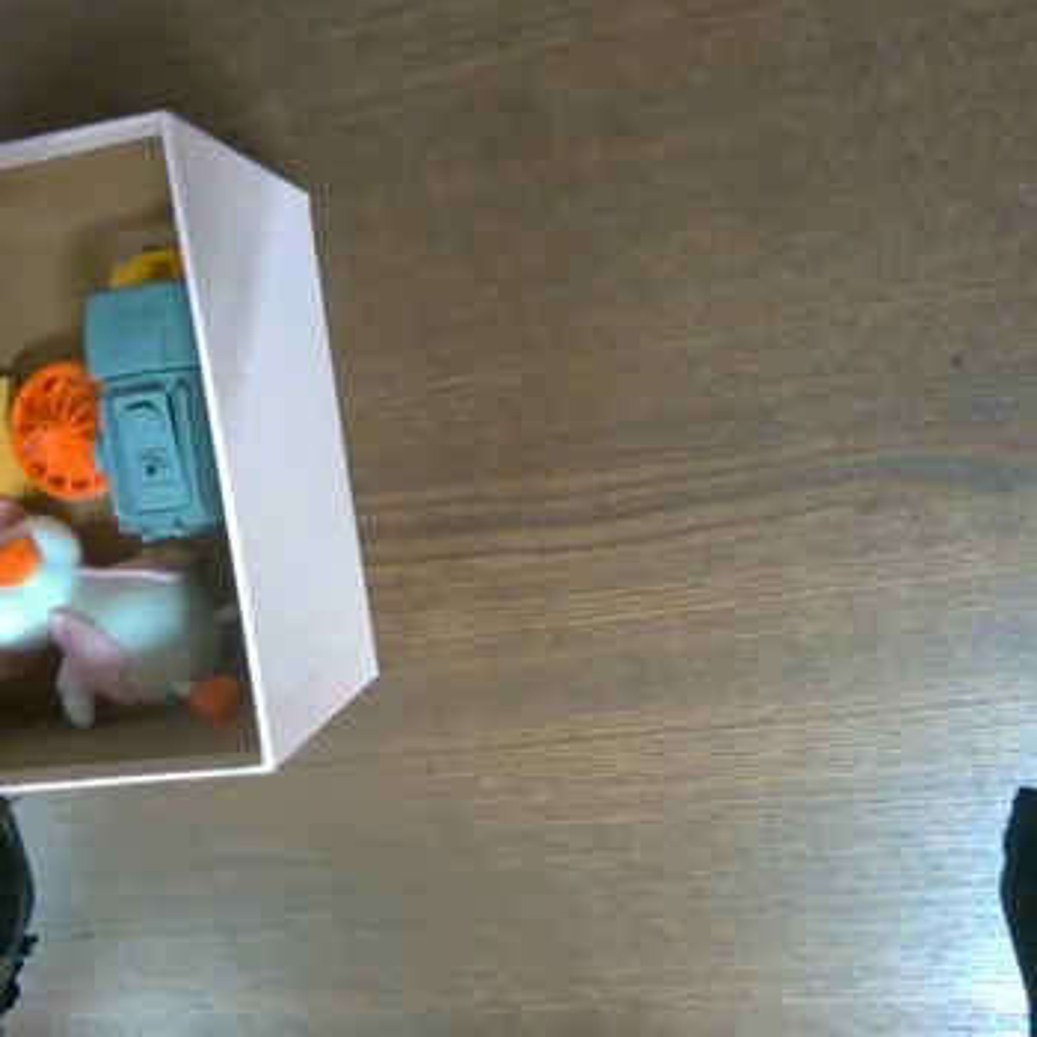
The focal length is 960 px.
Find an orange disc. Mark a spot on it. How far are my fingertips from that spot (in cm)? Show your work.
Where the fingertips would meet: at (487, 854), depth ≈ 9.5 cm
Orange disc: at (54, 410), depth ≈ 35.6 cm
Ahead = object depth - fingertip depth = 35.6 - 9.5 = 26.1 cm
Right of the fingertips ≈ -16.1 cm
Down from the fingertips ≈ -6.9 cm
Distance = sqrt(ahead^2 + right^2 + down^2) = sqrt(26.1^2 + (-16.1)^2 + (-6.9)^2) = 31.4 cm
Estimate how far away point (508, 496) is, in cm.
35.8
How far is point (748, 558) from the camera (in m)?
0.344
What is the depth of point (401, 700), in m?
0.373
